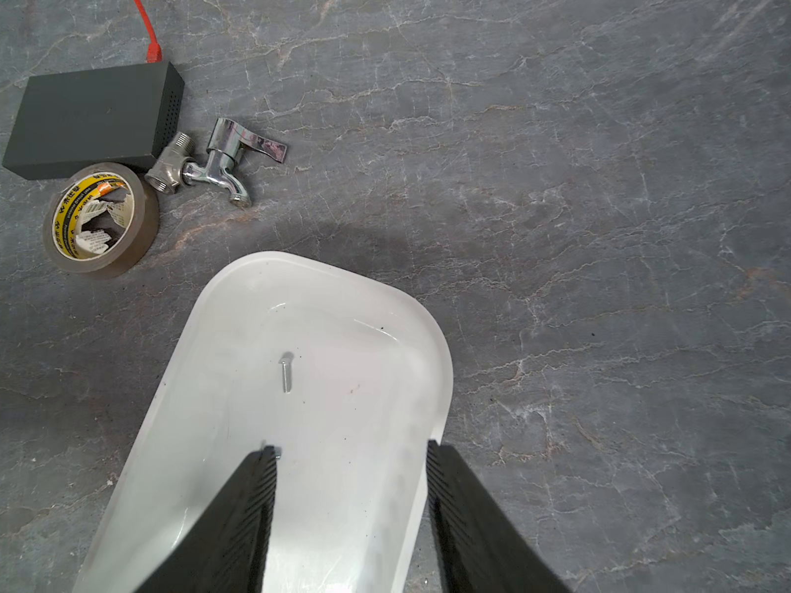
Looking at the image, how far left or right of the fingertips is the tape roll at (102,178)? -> left by 23.5 cm
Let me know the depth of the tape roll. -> approximately 31.1 cm
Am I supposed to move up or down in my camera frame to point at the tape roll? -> up
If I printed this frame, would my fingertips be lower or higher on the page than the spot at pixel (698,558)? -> higher
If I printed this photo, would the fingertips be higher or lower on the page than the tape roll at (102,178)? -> lower
